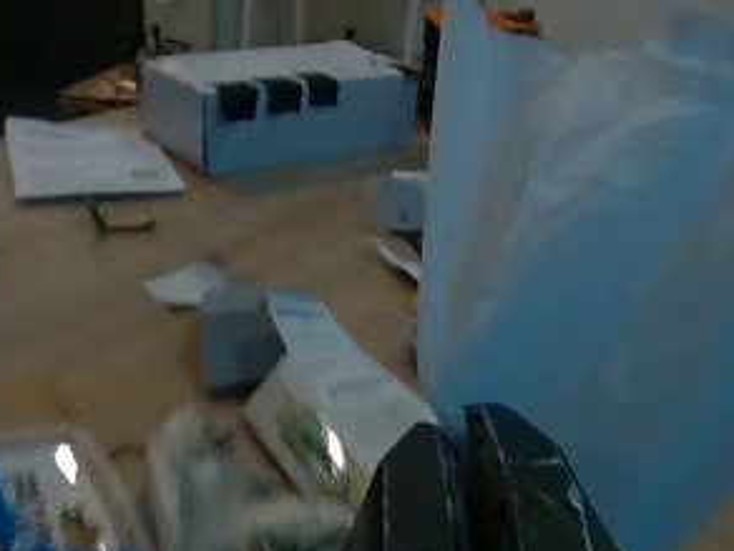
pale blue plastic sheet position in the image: (679,298)
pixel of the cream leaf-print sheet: can't see any cream leaf-print sheet
